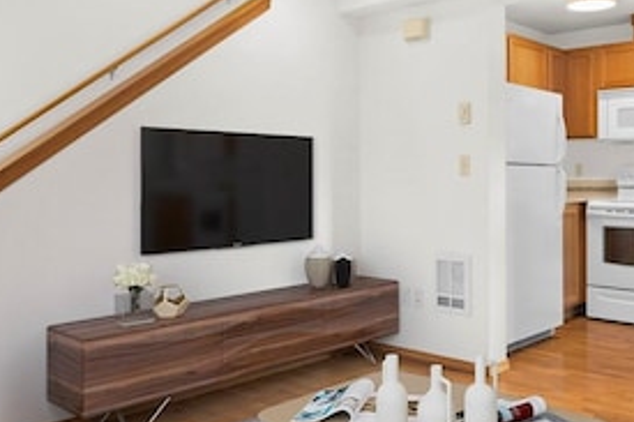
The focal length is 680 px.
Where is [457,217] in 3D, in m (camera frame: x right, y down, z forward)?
(0.88, 0.04, 4.13)

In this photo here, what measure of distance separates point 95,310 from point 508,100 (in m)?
2.71

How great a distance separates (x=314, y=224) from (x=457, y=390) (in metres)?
2.18

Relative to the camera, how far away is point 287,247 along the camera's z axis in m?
4.32

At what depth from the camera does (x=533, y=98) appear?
4.55m

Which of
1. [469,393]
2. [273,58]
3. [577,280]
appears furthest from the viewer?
[577,280]

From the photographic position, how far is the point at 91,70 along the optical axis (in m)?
4.42

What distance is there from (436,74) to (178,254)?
1.85 m

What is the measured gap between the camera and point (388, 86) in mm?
4463

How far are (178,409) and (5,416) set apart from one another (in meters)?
0.76

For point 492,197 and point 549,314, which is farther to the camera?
point 549,314

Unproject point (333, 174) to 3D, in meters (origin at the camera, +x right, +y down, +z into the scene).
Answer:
(0.13, -0.25, 4.53)

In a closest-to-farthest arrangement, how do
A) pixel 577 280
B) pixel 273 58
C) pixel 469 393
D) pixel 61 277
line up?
pixel 469 393
pixel 61 277
pixel 273 58
pixel 577 280

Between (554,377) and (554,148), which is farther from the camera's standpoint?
(554,148)

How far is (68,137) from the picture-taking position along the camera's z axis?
3.47 metres

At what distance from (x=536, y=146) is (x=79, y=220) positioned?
2.89 metres

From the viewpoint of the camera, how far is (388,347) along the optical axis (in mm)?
4580

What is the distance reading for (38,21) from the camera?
4.23 metres

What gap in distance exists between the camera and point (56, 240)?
3.45m

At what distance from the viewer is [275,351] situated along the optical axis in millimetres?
3703

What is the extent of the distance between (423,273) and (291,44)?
1.67 m

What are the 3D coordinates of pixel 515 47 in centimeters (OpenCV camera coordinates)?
(155, -128, 507)

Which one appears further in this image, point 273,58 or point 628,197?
point 628,197
